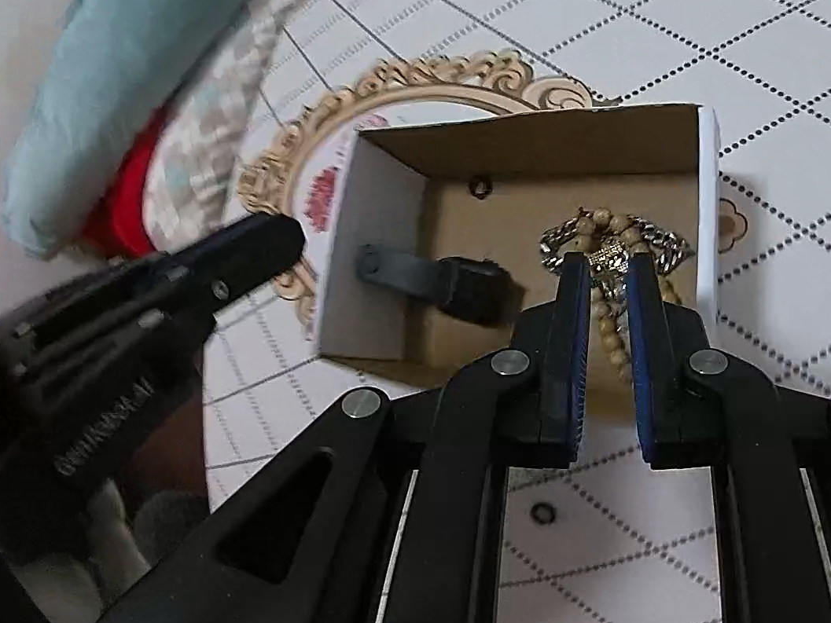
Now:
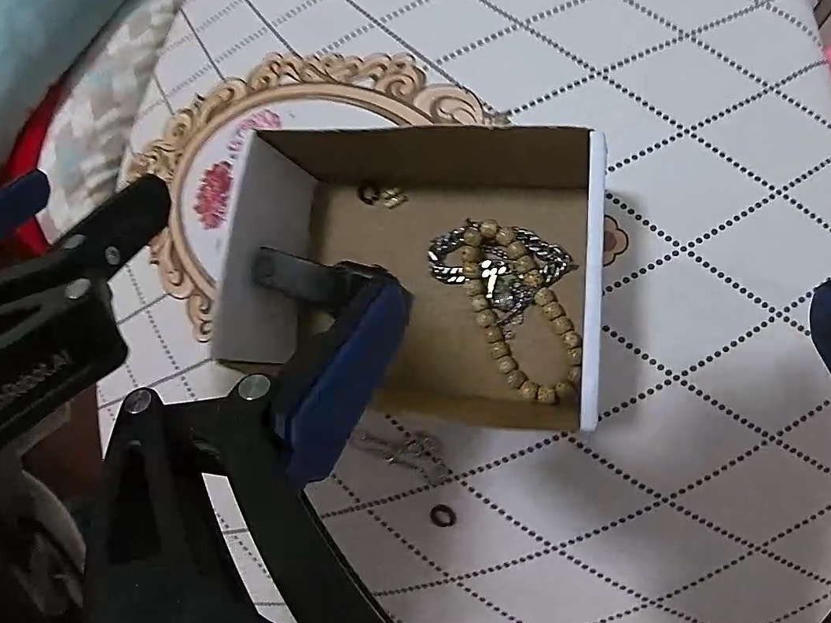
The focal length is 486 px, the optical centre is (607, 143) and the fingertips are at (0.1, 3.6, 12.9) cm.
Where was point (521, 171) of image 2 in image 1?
[632, 155]
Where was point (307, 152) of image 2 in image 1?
[415, 151]
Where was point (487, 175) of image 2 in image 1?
[597, 162]
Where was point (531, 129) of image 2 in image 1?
[638, 108]
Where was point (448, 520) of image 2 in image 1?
[549, 518]
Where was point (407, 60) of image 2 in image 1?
[513, 56]
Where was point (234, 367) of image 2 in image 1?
[345, 363]
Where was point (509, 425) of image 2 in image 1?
[621, 420]
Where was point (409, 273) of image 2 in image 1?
[519, 266]
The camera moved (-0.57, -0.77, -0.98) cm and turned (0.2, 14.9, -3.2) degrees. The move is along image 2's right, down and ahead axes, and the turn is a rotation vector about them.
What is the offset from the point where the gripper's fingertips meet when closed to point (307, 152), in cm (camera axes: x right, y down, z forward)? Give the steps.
In image 1: (415, 151)
Lens distortion: too large to triangulate
Estimated depth ≈ 22.0 cm
Right of the camera ≈ -15.7 cm
Down from the camera ≈ 0.5 cm
Offset = (right, down, depth) − fingertips = (-15.7, 0.5, 22.0) − (0.1, 3.6, 12.9) = (-15.8, -3.1, 9.1) cm
Between the fingers? no
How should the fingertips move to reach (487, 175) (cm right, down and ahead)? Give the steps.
In image 1: (597, 162)
Lens distortion: too large to triangulate
Estimated depth ≈ 24.2 cm
Right of the camera = (x − centre x) × depth / focal length = (487 − 607) × 24.2 / 486 = -6.0 cm
Down from the camera = (y − centre y) × depth / focal length = (175 − 143) × 24.2 / 486 = 1.6 cm
Offset = (right, down, depth) − fingertips = (-6.0, 1.6, 24.2) − (0.1, 3.6, 12.9) = (-6.1, -2.0, 11.3) cm
Between the fingers? no
